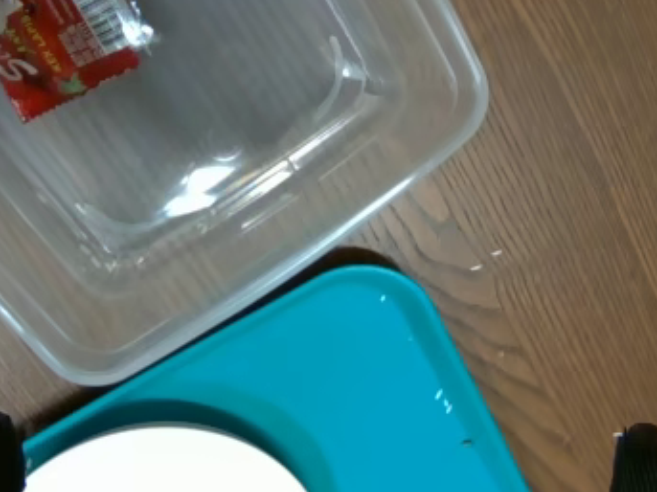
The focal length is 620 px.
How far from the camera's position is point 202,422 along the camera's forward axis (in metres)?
0.346

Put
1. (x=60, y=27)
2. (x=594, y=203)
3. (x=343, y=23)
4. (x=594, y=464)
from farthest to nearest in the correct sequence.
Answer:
(x=594, y=464), (x=594, y=203), (x=343, y=23), (x=60, y=27)

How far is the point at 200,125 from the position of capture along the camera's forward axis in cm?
30.2

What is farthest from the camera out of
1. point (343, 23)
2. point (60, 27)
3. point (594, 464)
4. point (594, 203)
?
point (594, 464)

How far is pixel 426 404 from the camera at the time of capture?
1.231 feet

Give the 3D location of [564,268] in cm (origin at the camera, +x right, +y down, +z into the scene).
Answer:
(14.0, 1.4, 37.3)

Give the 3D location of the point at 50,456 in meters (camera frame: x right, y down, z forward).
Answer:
(-0.147, 0.111, 0.329)

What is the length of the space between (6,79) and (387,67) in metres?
0.176

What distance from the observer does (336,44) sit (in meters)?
0.306

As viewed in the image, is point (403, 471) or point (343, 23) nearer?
point (343, 23)

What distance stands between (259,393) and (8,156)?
0.178 m

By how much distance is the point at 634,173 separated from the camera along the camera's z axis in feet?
1.197

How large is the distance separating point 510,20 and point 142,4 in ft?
0.612

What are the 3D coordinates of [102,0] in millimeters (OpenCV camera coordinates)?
(-95, -103, 257)

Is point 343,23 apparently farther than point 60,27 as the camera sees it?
Yes

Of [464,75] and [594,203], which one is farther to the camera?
[594,203]

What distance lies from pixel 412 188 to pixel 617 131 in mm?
126

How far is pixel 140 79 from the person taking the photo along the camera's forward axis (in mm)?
290

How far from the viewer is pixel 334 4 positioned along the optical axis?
301mm

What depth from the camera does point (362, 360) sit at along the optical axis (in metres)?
0.358

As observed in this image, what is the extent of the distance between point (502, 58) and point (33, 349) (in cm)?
28.6

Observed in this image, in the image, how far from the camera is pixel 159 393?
33.5 cm

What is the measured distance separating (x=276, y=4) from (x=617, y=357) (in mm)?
298
